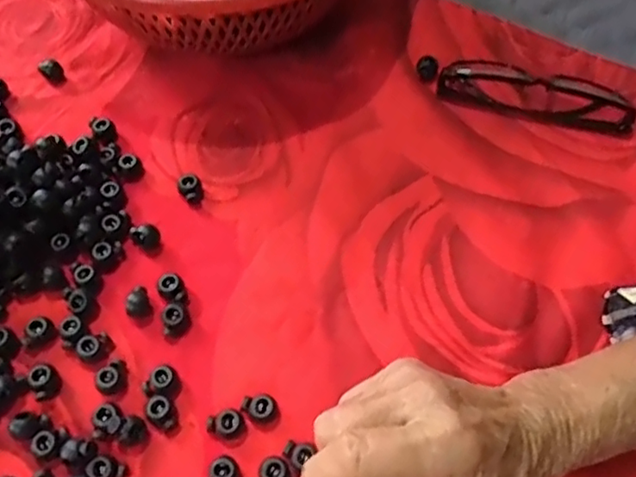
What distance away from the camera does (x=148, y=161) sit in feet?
1.362

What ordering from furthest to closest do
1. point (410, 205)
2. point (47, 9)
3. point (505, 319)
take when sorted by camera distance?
point (47, 9) > point (410, 205) > point (505, 319)

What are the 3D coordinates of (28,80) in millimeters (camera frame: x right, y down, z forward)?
(-211, -115, 450)

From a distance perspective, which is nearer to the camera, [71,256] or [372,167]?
[71,256]

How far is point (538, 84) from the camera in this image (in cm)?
42.3

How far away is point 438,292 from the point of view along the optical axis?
1.202 ft

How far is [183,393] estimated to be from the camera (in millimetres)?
336

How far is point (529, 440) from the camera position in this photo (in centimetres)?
26.8

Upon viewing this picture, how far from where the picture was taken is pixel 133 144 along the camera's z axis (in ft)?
1.388

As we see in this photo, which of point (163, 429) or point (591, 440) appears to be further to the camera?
point (163, 429)

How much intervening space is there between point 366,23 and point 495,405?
31.1 cm

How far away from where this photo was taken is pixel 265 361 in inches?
13.61

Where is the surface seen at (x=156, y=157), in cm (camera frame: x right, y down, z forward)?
(-10.9, -5.5, 41.7)

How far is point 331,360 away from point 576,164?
0.698 ft

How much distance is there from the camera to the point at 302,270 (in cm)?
37.6

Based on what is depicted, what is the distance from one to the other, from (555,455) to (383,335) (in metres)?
0.113

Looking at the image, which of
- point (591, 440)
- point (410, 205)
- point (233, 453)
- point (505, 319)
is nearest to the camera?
point (591, 440)

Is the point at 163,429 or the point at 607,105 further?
the point at 607,105

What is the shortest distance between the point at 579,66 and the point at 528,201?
0.128 meters

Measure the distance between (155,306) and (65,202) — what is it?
0.085 metres

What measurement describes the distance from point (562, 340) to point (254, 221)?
0.641ft

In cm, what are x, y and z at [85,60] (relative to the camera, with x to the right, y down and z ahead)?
(-17.2, -13.2, 45.8)

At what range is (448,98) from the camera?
44.3 centimetres
